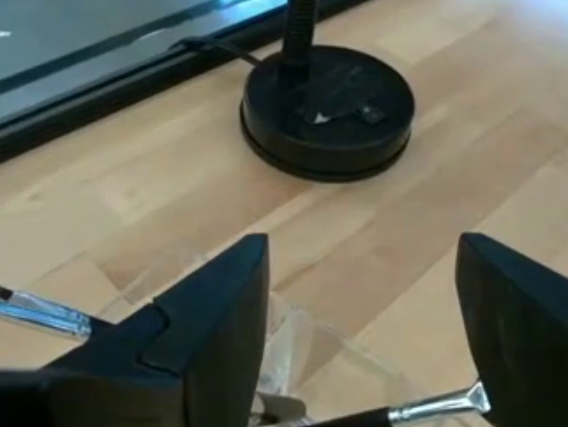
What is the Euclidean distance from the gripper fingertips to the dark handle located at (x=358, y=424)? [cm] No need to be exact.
~13 cm.
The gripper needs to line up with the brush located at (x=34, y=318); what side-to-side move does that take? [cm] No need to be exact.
Left: 10 cm.
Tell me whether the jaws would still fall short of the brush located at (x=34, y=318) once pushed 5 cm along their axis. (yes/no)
Yes.
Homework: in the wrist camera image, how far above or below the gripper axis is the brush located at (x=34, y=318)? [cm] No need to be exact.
Down: 6 cm.
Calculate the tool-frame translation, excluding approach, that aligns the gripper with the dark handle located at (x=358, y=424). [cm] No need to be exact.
Right: 1 cm, down: 11 cm.
